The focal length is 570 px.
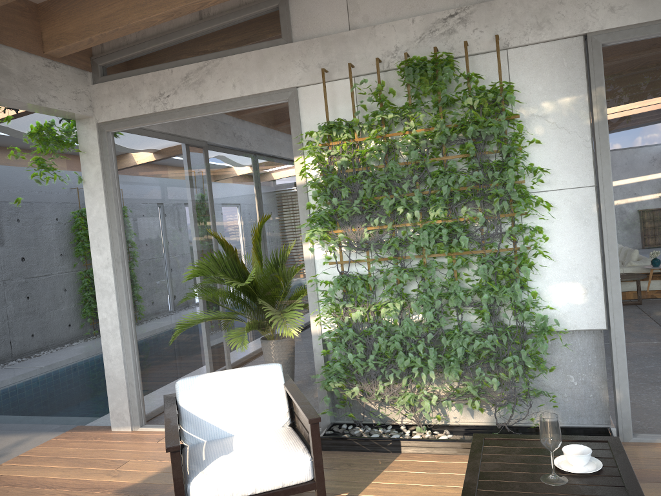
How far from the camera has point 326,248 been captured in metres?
4.31

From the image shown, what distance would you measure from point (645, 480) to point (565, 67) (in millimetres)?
2540

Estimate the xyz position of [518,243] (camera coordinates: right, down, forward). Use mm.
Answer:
(1272, -33, 3883)

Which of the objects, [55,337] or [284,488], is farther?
[55,337]

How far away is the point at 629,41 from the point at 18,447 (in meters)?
5.56

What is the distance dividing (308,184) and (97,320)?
25.6 ft

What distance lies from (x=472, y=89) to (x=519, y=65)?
0.33 metres

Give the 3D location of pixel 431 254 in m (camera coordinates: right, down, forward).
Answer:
(0.70, 0.04, 3.97)

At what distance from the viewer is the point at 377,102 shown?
13.0 ft

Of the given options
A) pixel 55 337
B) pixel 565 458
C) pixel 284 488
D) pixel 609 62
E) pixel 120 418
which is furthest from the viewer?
pixel 55 337

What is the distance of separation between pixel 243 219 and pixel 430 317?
5.49ft

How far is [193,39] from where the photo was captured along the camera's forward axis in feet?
15.0

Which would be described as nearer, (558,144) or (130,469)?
(558,144)

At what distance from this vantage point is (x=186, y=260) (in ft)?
15.5

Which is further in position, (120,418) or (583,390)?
(120,418)

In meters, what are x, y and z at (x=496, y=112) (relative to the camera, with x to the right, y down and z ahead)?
(1.08, -0.88, 3.72)

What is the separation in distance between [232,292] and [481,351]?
6.51 ft

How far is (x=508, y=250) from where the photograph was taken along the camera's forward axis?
3.77 meters

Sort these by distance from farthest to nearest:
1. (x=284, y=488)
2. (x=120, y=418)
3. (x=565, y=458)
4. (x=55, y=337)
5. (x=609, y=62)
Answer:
(x=55, y=337)
(x=120, y=418)
(x=609, y=62)
(x=284, y=488)
(x=565, y=458)

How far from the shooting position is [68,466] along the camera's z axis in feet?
14.0

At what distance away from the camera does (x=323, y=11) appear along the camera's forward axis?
4191 mm

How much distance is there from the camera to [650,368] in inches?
146

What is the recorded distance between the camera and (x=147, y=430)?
4.91 metres
